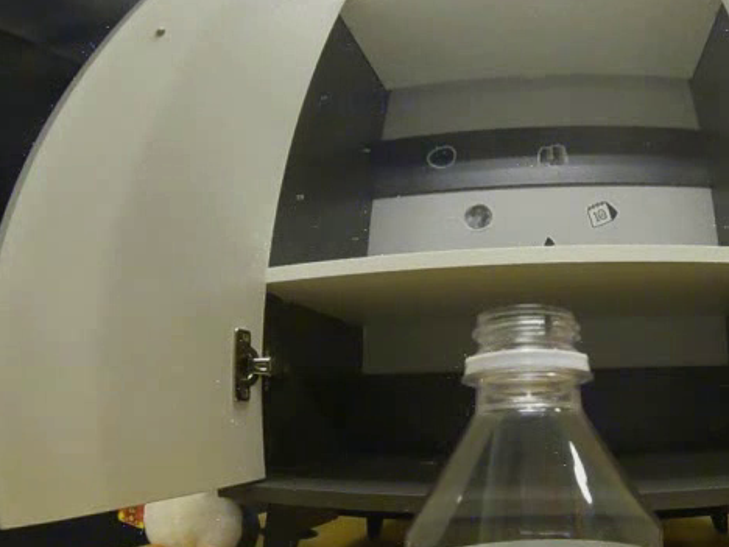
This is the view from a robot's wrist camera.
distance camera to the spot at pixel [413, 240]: 27.0 in.
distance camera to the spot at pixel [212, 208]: 14.3 in.
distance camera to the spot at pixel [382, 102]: 29.8 in.
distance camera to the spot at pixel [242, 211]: 15.8 in.
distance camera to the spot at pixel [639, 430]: 19.3 in.
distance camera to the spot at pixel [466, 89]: 28.6 in.
